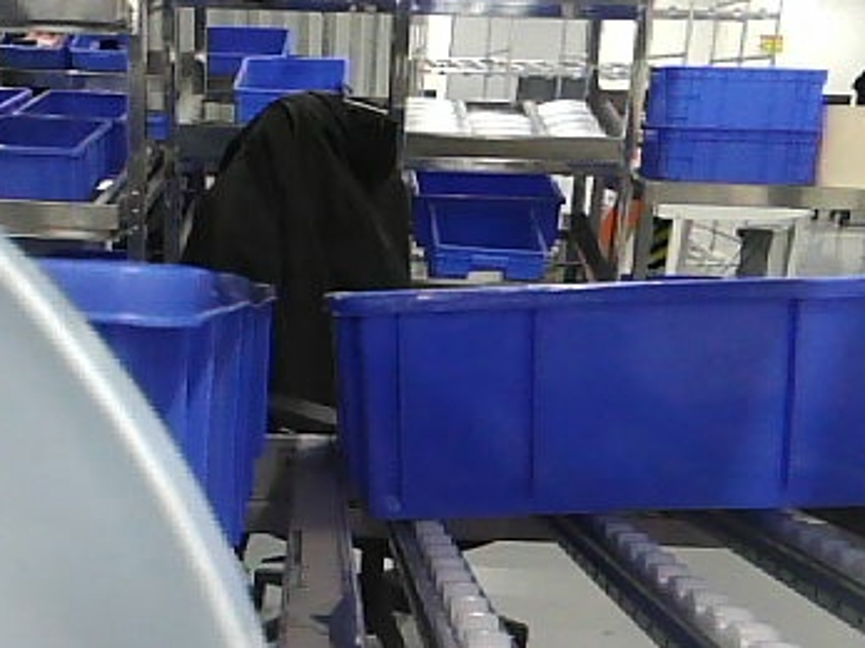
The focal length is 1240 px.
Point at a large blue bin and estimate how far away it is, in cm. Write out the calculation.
Location: (651, 395)
Opposite edges: (659, 282), (665, 506)
Span in the image = √((665 - 659)² + (506 - 282)²) = 224 px
Physical span ≈ 16.9 cm
Depth = focal length × physical span / span in the image = 1240 × 16.9 / 224 = 93.6 cm
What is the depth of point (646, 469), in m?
0.927
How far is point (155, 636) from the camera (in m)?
0.131
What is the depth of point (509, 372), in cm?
91.2
